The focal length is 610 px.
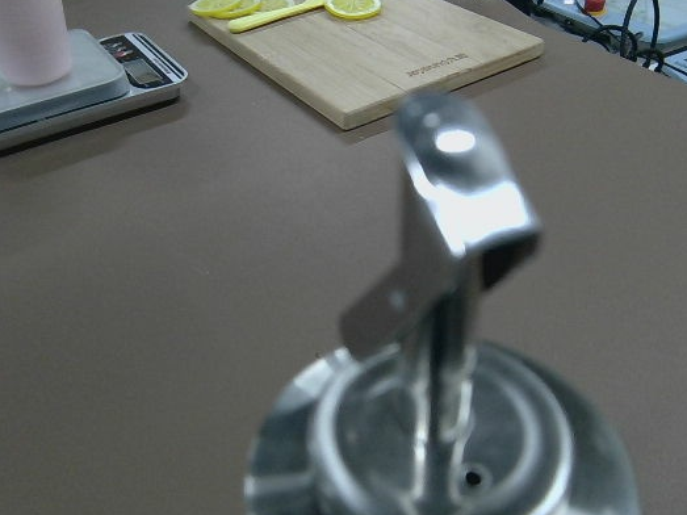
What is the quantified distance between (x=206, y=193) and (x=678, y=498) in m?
0.349

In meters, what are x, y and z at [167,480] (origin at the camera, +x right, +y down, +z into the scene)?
(-0.081, 0.103, 0.279)

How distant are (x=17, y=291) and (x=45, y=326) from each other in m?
0.042

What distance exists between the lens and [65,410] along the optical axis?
1.021ft

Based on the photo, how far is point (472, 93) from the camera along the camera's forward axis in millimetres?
553

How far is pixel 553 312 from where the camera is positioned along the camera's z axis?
346mm

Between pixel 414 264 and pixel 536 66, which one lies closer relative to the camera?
pixel 414 264

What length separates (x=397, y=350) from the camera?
0.120 m

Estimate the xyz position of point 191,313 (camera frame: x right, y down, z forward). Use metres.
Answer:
(-0.090, 0.033, 0.359)

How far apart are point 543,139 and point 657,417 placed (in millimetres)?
261

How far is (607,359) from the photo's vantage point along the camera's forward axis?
12.56 inches

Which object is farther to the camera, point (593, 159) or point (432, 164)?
point (593, 159)

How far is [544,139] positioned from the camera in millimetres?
487

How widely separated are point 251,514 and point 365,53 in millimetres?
529

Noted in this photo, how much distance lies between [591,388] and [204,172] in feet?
1.042

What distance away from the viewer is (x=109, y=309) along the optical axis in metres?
0.365

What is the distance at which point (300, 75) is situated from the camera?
0.559m

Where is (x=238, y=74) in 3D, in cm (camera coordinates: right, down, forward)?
(-10.3, -18.0, 60.5)

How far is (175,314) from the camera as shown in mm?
360

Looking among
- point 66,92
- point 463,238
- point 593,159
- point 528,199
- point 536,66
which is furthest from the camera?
point 536,66

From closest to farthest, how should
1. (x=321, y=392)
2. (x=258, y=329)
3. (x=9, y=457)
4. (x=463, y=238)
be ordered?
1. (x=463, y=238)
2. (x=321, y=392)
3. (x=9, y=457)
4. (x=258, y=329)

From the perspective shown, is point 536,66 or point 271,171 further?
point 536,66

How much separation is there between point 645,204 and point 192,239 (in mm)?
313
